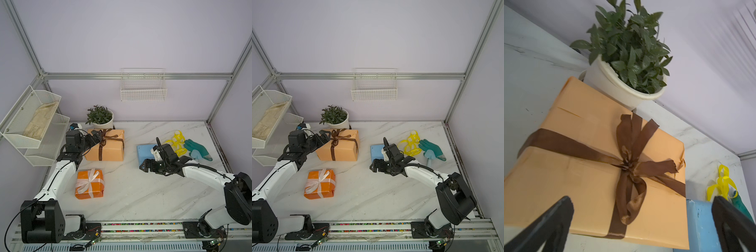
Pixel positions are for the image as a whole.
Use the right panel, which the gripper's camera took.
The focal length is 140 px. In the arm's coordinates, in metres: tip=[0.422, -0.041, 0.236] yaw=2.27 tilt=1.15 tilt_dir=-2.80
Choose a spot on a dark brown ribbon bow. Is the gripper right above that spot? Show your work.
Dark brown ribbon bow: pixel (631, 162)
Where the gripper would land: (599, 209)
Offset right in the picture: about 0.030 m
Offset up in the picture: about 0.050 m
Picture right, in the arm's axes = (cos(yaw), sin(yaw)) = (cos(2.27), sin(2.27)) = (-0.644, 0.765)
Picture up, in the arm's axes = (-sin(yaw), cos(yaw)) = (-0.765, -0.644)
Move = offset right * picture right + offset up * picture up = 0.030 * (-0.644, 0.765) + 0.050 * (-0.765, -0.644) = (-0.058, -0.009) m
Goal = tip + move = (0.422, -0.041) + (-0.058, -0.009) = (0.364, -0.050) m
Distance to move = sqrt((-0.058)^2 + (-0.009)^2) = 0.059 m
Lined up (within 0.02 m)? 0.059 >= 0.02, so no
